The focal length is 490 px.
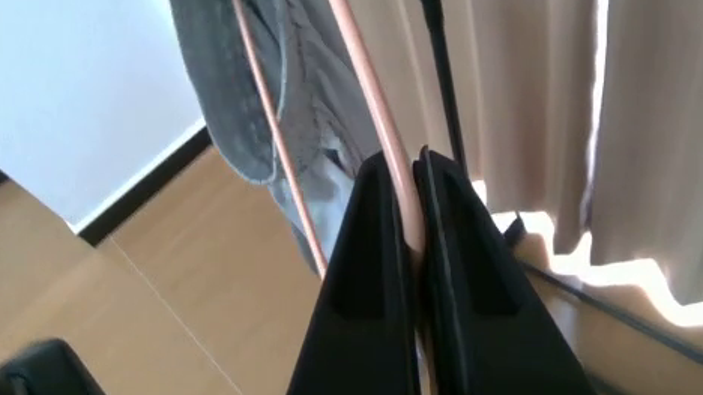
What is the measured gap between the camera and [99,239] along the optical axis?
78.04 inches

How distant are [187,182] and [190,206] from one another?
0.432 feet

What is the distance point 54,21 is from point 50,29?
0.03 meters

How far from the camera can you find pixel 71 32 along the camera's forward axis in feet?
5.11

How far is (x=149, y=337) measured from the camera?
1624mm

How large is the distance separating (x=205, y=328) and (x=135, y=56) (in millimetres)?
967

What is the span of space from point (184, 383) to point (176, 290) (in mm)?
340

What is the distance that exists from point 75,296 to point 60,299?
0.07 m

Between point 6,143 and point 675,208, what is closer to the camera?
point 675,208

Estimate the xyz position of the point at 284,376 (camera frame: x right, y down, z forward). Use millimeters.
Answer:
(-182, 492, 1364)

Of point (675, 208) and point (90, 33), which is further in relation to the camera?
point (90, 33)

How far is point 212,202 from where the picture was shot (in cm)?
188.0

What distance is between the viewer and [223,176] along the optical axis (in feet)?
6.31

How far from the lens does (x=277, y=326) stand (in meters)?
1.47

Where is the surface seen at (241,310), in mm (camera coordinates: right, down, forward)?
(-343, 352, 1555)

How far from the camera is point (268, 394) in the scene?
1.36 metres

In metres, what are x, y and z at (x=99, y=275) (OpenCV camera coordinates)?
(-0.942, 0.292, 1.873)

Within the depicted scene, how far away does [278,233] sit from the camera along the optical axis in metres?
1.66

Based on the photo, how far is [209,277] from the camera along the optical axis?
5.521 feet

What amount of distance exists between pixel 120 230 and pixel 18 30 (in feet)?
2.68
